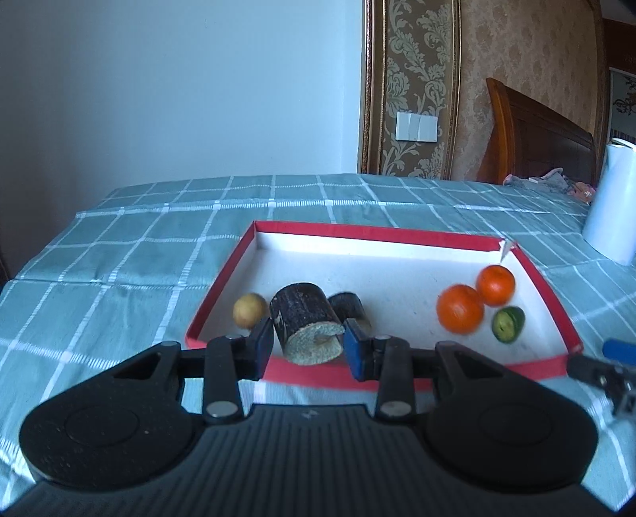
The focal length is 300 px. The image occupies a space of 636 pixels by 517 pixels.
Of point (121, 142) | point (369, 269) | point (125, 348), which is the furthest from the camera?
point (121, 142)

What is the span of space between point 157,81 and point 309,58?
0.424m

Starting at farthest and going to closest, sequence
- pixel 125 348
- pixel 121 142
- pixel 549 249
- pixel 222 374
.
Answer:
pixel 121 142 → pixel 549 249 → pixel 125 348 → pixel 222 374

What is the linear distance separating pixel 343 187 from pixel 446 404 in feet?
1.728

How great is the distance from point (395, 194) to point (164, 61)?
0.668 m

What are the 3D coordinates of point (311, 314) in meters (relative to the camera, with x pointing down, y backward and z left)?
(0.031, -0.144, 0.000)

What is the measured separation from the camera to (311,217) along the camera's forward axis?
43.3 centimetres

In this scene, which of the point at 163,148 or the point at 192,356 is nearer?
the point at 192,356

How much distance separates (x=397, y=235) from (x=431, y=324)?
120 mm

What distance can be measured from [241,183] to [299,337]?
1.591ft

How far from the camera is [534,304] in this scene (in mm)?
247

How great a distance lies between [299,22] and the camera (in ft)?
2.127

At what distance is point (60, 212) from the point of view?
641mm

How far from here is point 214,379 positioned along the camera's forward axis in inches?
2.85

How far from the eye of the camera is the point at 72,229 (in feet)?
1.295

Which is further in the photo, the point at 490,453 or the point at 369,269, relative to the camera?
the point at 369,269

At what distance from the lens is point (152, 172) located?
0.719 metres

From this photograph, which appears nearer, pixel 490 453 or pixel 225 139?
pixel 490 453

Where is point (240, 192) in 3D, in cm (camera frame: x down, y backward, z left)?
(-11.0, -53.2, 13.0)

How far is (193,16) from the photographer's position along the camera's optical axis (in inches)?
21.77

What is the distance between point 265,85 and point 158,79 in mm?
296

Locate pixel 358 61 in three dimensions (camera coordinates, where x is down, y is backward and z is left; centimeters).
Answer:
(-53.6, -70.8, -13.6)

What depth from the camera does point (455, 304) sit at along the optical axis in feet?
0.722
